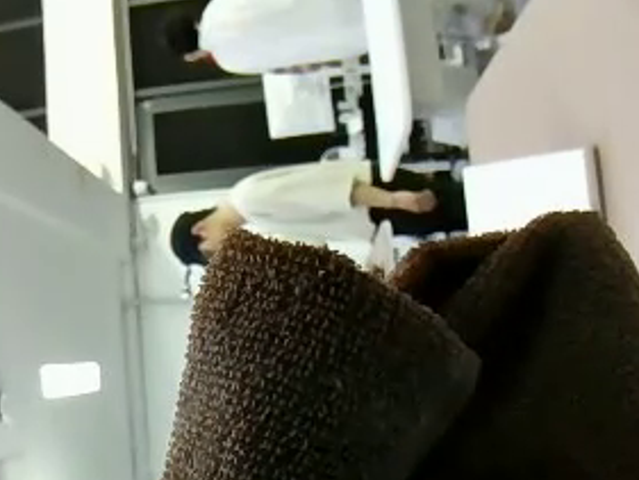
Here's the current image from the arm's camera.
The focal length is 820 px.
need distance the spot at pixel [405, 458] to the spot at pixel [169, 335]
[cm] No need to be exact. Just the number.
612
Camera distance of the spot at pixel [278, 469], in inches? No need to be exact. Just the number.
5
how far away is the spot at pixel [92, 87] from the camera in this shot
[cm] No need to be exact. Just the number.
601
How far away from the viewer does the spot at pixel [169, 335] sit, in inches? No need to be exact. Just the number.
240
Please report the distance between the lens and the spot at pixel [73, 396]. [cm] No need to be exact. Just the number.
449
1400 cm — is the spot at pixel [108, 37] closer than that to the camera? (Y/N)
Y
